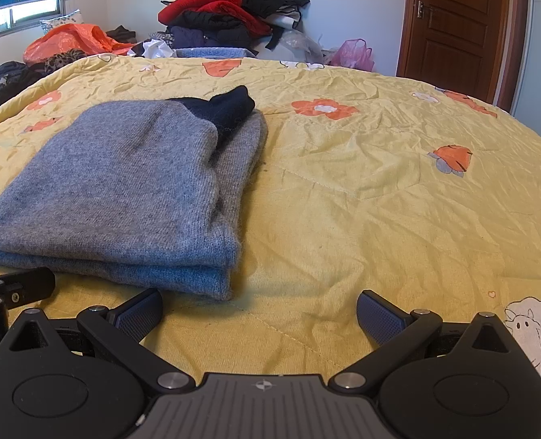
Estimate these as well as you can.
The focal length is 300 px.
what is distance of the spot at (38, 176) to the camera
(Unit: millimetres) -> Maybe 179 mm.
Distance from the spot at (143, 140) to the spot at (163, 186) in millimetres? -> I get 74 mm.
What's the depth to the spot at (133, 13) in millimetres? -> It's 2112 mm away.
The spot at (474, 62) or the spot at (214, 192): which one is nearer the camera? -> Going with the spot at (214, 192).
